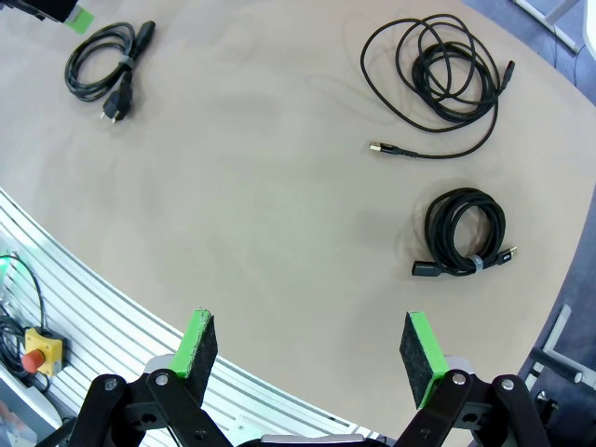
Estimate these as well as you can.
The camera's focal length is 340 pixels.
Query: in the picture how much farther away the metal rail at pixel [84, 278] is than the tight tied coil at pixel [466, 233]
1. 52 mm
2. 157 mm
3. 90 mm
Result: 2
Query: What's the camera depth reading for the surface at [360, 103]?
1. 384 mm
2. 618 mm
Result: 1
Query: Estimate how far from the lens the surface at [334, 61] is.
1. 174 mm
2. 259 mm
3. 385 mm
4. 117 mm
Result: 3
Query: Quick one: depth of the surface at [59, 223]?
1. 394 mm
2. 611 mm
Result: 1
Query: Give me the range from the camera to the surface at [490, 236].
1. 184 mm
2. 259 mm
3. 366 mm
Result: 3
Query: How far into the scene is the surface at [214, 104], counting from the camera?
1. 238 mm
2. 388 mm
3. 89 mm
4. 145 mm
Result: 2
